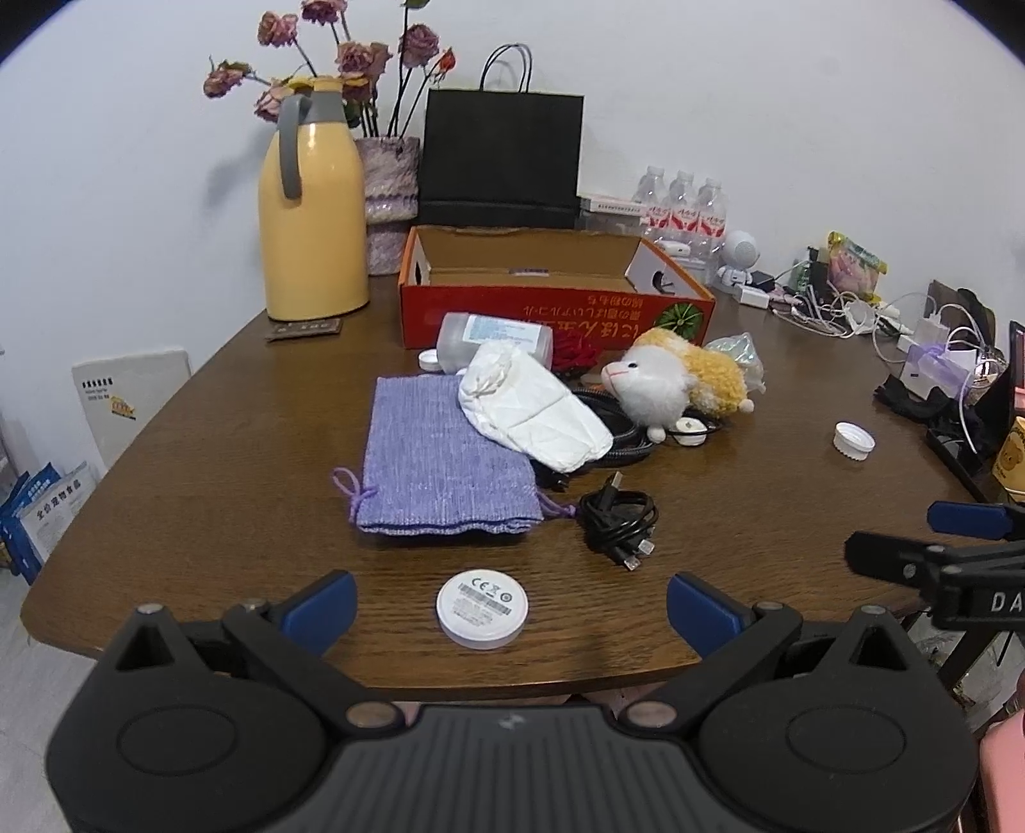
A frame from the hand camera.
If the gripper were lined up over the white-and-yellow plush toy but meant to reach the flat white round puck, which way should it shift in the image, right or left?
left
To shove the white-and-yellow plush toy toward the middle of the image, which side of it do you press on, left or right?
right
If you read the image row by row starting at the top edge, which of the flat white round puck or the soft lilac woven drawstring pouch comes up first?
the soft lilac woven drawstring pouch
